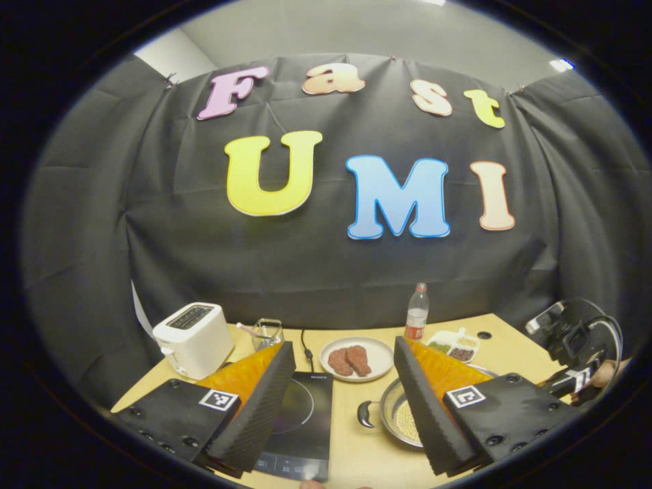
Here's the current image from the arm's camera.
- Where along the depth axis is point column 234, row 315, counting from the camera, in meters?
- 0.756 m
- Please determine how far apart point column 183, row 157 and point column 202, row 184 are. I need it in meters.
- 0.188 m
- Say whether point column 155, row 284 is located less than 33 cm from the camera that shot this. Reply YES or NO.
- NO
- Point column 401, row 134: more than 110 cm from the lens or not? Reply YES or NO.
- NO
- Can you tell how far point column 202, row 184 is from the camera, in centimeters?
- 67.0 cm
